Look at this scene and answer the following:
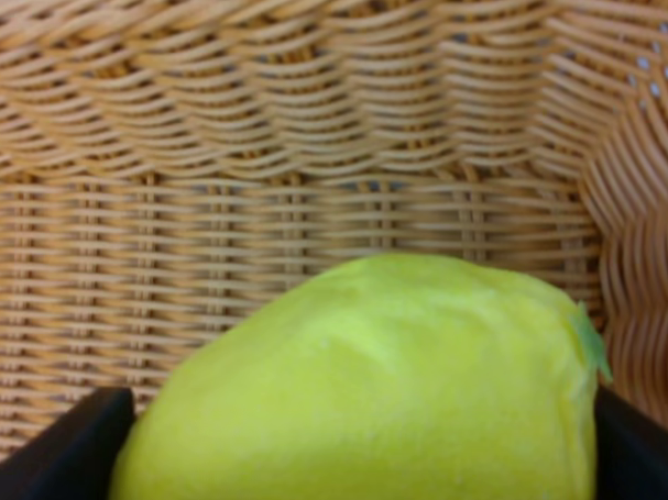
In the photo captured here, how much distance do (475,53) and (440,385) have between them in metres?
0.084

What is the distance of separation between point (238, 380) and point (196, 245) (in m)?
0.117

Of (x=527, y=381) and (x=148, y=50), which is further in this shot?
(x=148, y=50)

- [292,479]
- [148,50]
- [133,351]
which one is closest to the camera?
[292,479]

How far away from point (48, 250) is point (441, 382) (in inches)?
6.62

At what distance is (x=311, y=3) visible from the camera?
0.140m

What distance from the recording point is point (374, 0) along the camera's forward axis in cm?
14.2

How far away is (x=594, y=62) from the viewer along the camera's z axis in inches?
5.63

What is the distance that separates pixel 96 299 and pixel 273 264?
0.061m

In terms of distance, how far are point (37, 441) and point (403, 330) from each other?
54 mm

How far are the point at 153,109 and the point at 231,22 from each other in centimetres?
4.2

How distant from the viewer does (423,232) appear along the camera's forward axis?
18.7 cm

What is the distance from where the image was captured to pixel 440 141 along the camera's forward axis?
0.579 ft

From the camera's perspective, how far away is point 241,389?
0.302 feet

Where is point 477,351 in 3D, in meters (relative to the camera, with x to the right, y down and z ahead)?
(0.020, 0.014, 0.093)

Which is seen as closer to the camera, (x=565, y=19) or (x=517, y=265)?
(x=565, y=19)

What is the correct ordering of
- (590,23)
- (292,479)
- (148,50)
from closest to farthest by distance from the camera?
(292,479), (590,23), (148,50)

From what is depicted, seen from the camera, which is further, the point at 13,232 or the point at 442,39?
the point at 13,232

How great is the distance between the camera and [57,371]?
0.214 meters

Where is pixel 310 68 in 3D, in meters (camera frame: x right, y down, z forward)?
(-0.005, -0.042, 0.157)

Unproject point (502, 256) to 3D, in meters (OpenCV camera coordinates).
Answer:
(0.045, 0.002, 0.181)

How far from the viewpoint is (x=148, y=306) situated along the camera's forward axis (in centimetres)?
20.7

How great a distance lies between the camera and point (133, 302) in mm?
209
